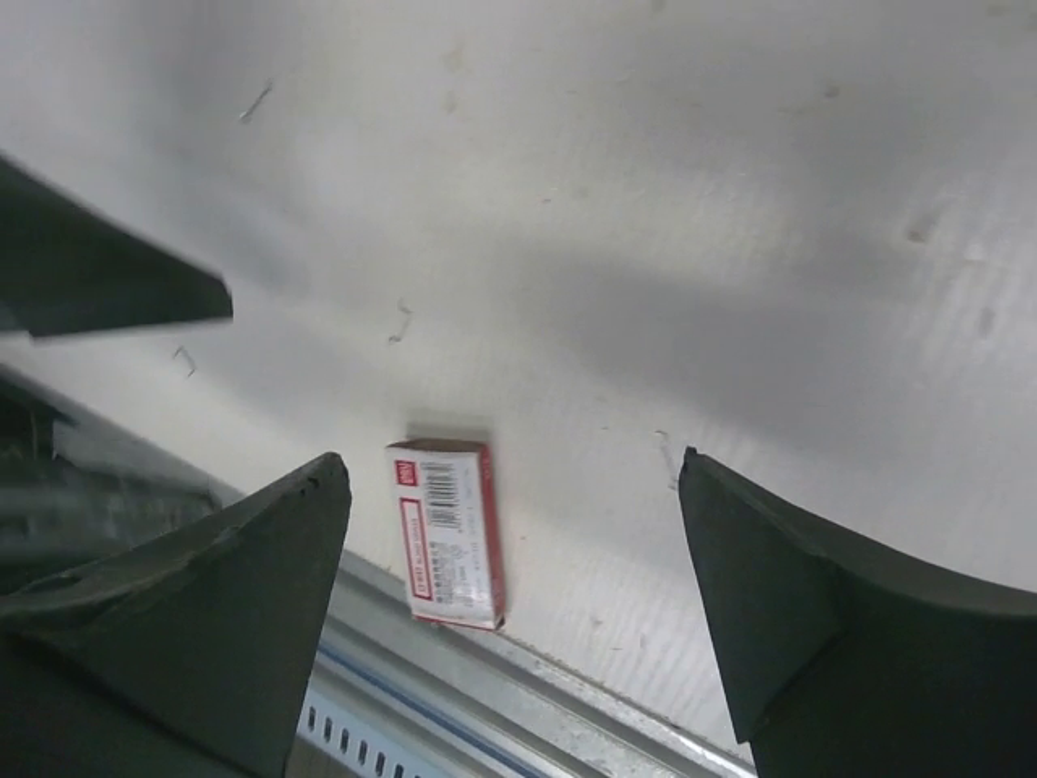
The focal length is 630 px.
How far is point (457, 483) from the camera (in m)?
0.23
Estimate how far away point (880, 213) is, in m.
0.17
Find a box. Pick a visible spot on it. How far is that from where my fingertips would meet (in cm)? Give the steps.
Where the fingertips would meet: at (514, 468), depth ≈ 14.9 cm
Box: at (441, 477), depth ≈ 23.1 cm
Ahead = object depth - fingertip depth = 23.1 - 14.9 = 8.2 cm
Right of the fingertips ≈ -2.8 cm
Down from the fingertips ≈ 1.3 cm
Distance = √(ahead² + right² + down²) = √(8.2² + (-2.8)² + 1.3²) = 8.8 cm
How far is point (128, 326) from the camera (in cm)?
21.5
